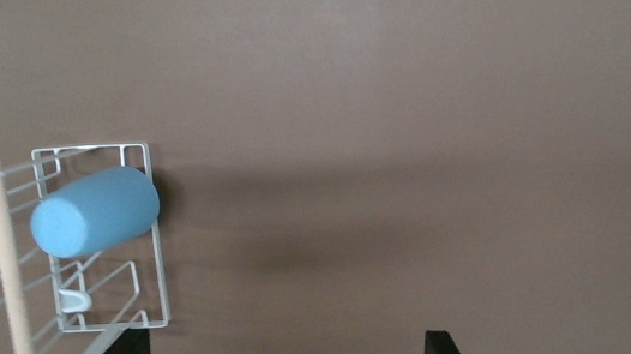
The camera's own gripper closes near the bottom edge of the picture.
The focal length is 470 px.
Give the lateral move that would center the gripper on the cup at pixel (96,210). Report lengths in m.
left: 0.193m
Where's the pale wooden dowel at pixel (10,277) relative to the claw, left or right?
left
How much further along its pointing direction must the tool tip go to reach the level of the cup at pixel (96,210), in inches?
roughly 10.2in
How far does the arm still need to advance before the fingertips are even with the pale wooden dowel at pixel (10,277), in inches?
roughly 7.7in
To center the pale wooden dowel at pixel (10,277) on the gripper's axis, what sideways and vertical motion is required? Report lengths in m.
left: 0.234m, down: 0.046m
